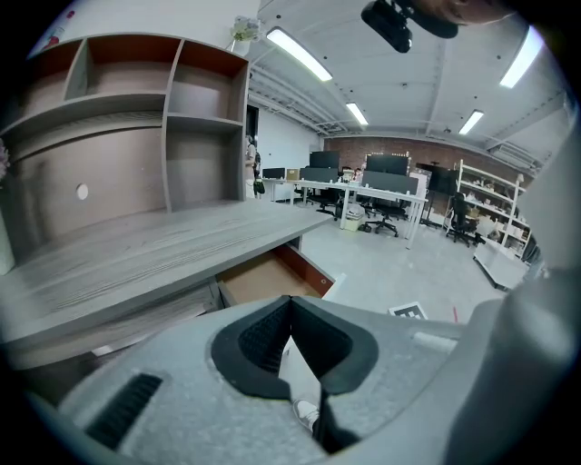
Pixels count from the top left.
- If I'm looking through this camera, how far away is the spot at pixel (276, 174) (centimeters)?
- 307 cm
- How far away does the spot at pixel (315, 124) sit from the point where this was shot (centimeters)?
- 398 cm
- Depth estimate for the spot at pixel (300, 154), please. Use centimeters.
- 437 cm
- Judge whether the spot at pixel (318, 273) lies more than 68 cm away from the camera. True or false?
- false
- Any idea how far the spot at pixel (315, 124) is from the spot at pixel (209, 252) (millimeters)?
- 5326 mm
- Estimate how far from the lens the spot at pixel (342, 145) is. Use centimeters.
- 463 cm
